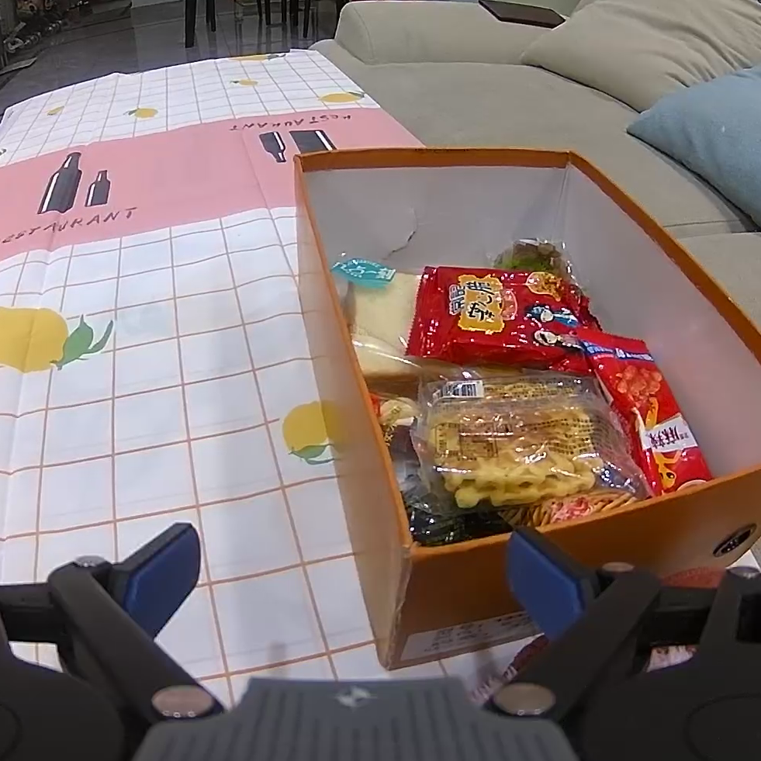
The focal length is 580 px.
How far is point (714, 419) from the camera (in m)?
0.29
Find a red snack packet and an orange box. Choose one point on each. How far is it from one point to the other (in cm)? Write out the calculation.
Red snack packet: pixel (474, 315), depth ≈ 35.0 cm
Orange box: pixel (409, 209), depth ≈ 41.1 cm
Difference in the image plane ≈ 9.3 cm
Depth difference = 41.1 − 35.0 = 6.1 cm
Distance = √(difference in the image plane² + depth difference²) = √(9.3² + 6.1²) = 11.1 cm
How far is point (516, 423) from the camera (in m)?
0.29
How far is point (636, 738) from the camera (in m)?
0.05
